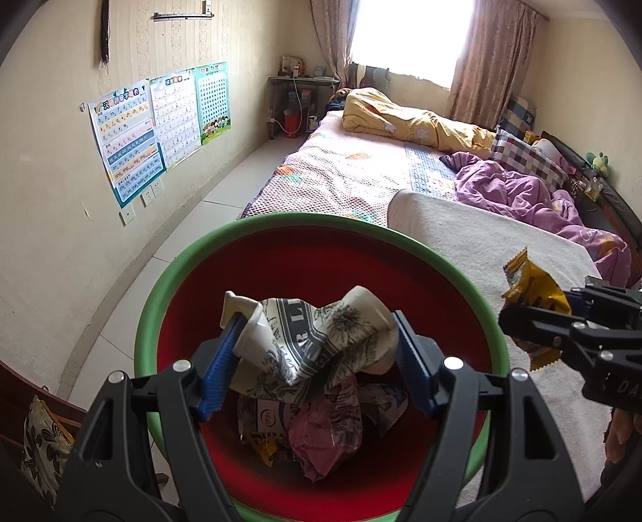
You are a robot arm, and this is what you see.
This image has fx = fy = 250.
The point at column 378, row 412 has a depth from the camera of 23 cm.
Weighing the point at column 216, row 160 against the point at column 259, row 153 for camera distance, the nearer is the point at column 216, row 160.
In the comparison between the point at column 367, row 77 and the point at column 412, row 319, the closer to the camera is the point at column 412, row 319.
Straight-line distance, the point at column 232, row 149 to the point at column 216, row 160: 23 cm.
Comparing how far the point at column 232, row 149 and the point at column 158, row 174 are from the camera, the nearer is the point at column 158, row 174.
